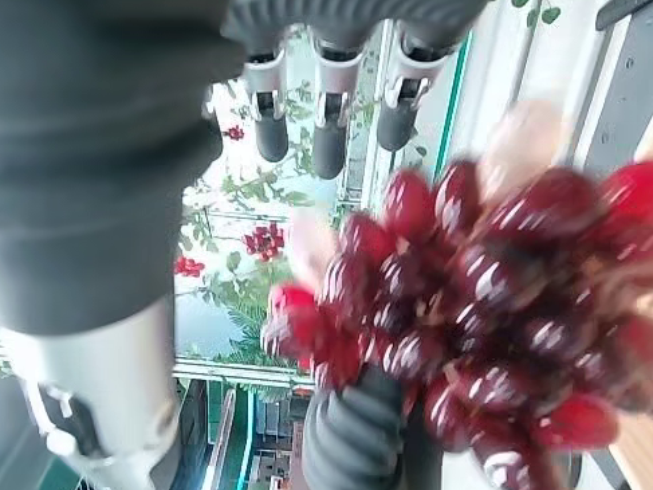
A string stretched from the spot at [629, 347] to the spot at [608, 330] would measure 1.1 centimeters.
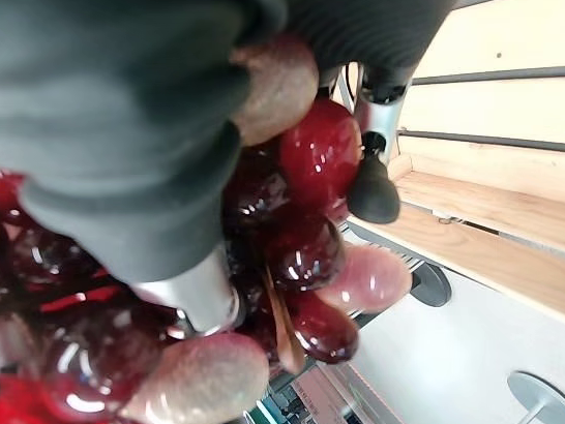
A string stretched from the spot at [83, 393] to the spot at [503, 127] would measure 47.5 centimeters.
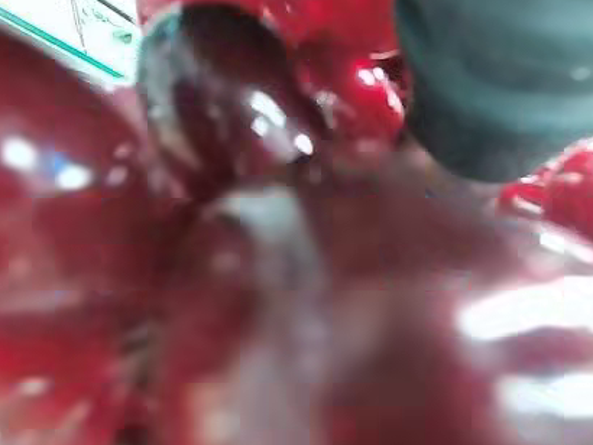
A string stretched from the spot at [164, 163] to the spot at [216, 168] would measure 1.1 centimeters.
